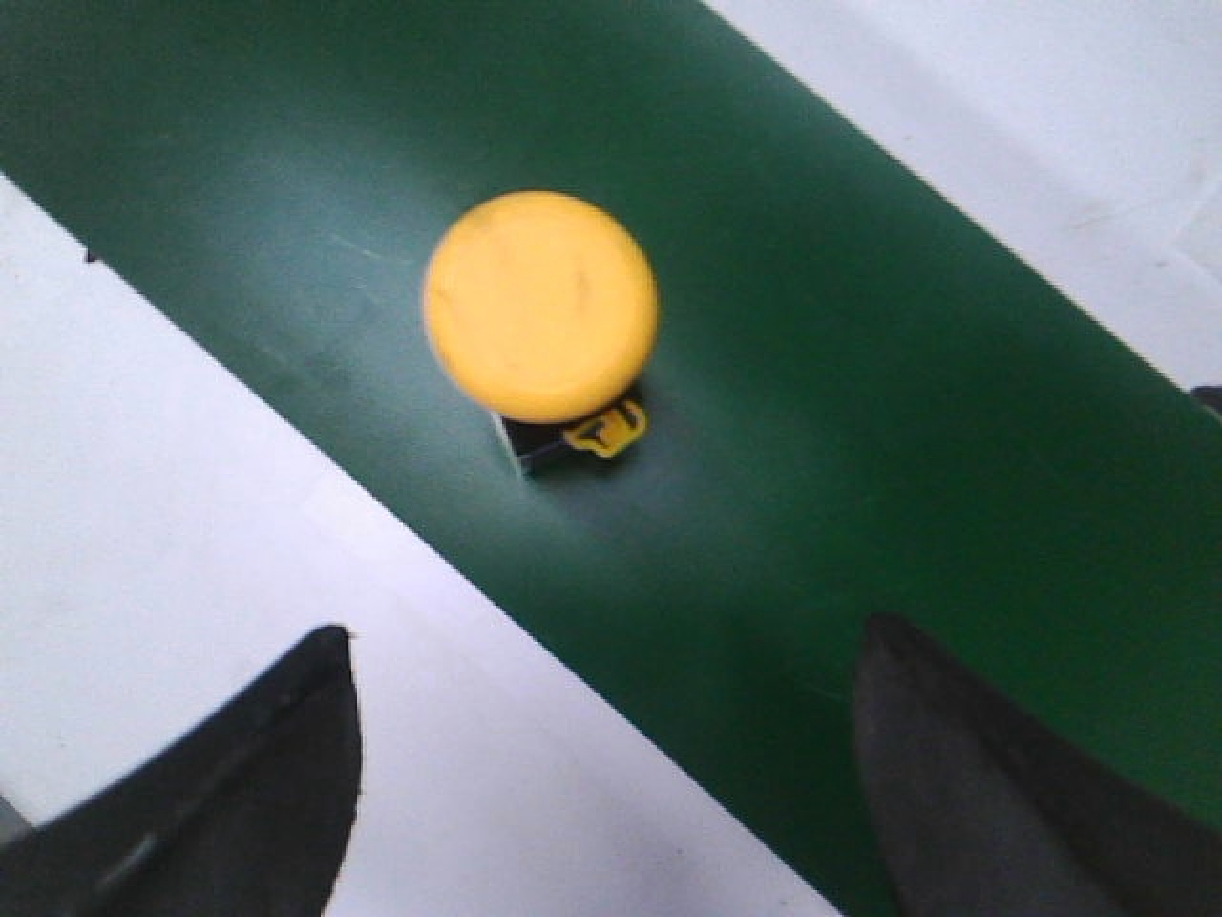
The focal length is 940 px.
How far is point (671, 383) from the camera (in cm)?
22.5
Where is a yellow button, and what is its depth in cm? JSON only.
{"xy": [541, 291], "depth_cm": 12.3}
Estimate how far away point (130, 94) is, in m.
0.224
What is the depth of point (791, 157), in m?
0.233
